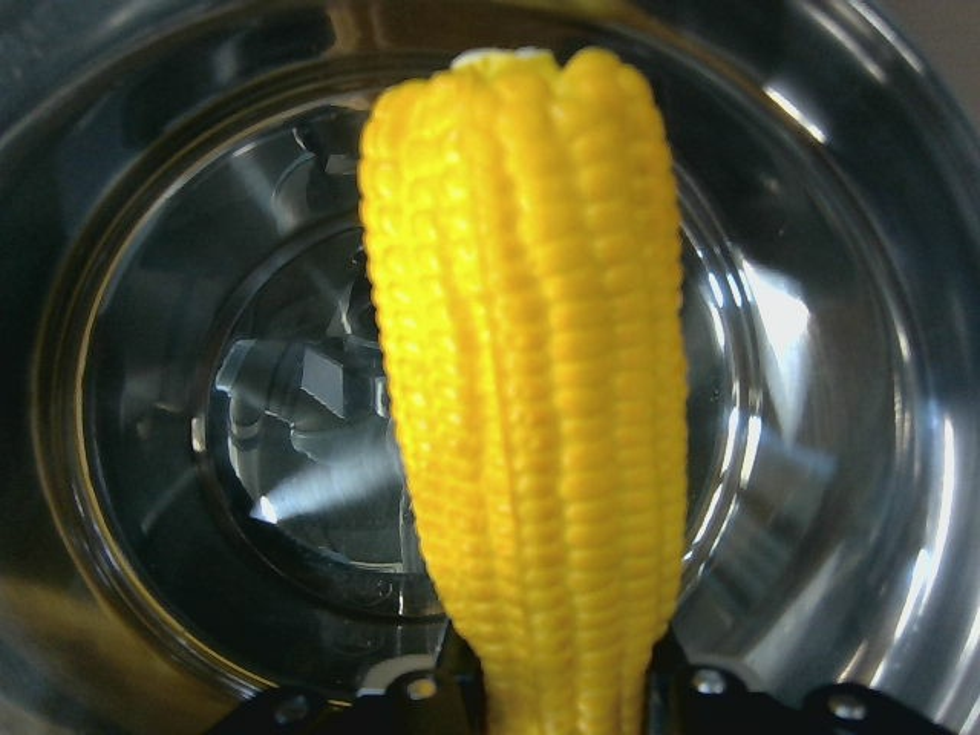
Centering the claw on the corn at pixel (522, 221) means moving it 8 mm to the left and 84 mm up.
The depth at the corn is 96 mm.
